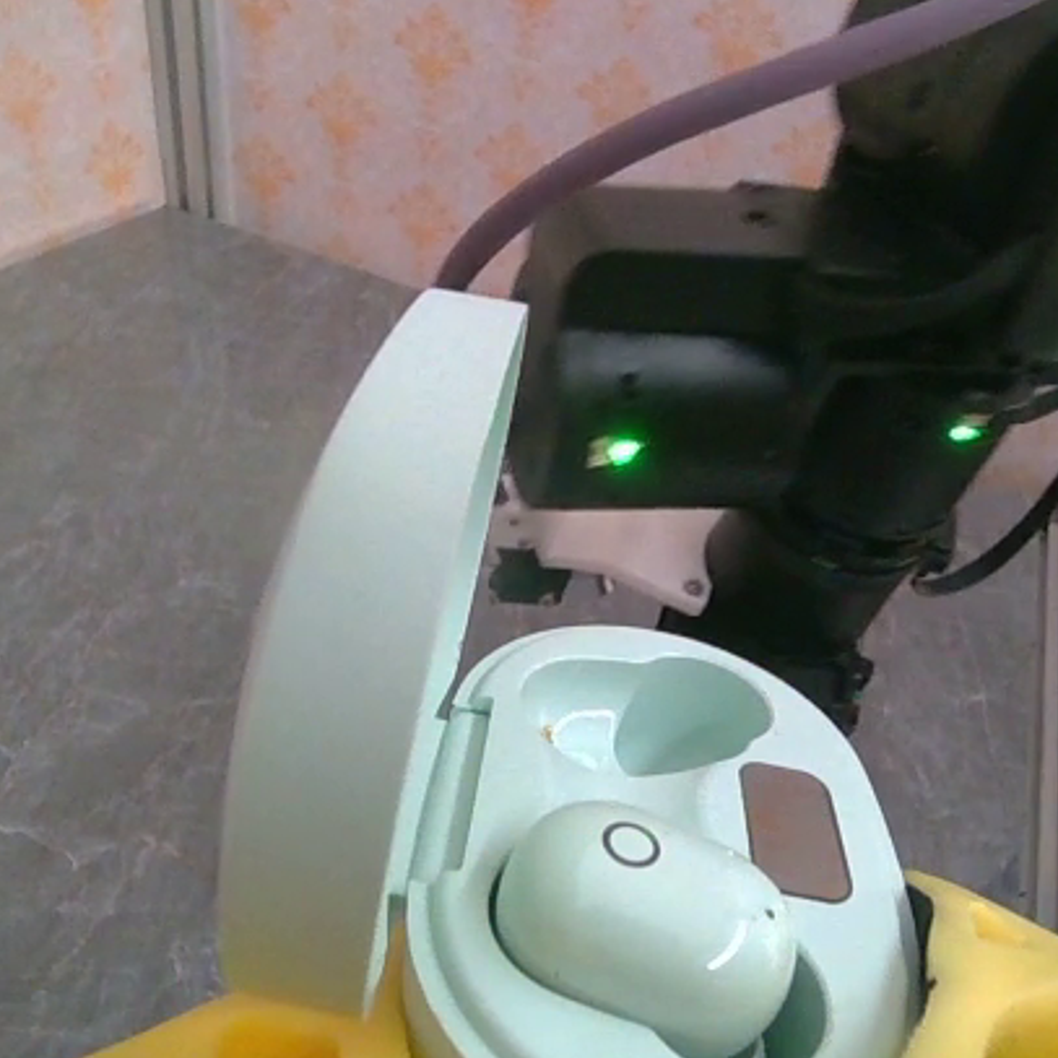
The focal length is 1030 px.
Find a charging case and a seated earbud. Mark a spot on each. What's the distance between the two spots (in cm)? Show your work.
Charging case: pixel (386, 781), depth ≈ 6.2 cm
Seated earbud: pixel (622, 911), depth ≈ 6.6 cm
Difference across the image ≈ 1.7 cm
Depth difference = 6.6 - 6.2 = 0.4 cm
Straight-line distance = √(difference across the image² + depth difference²) = √(1.7² + 0.4²) = 1.7 cm
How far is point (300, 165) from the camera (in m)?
0.803
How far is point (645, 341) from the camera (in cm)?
21.3
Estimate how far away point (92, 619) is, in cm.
45.5
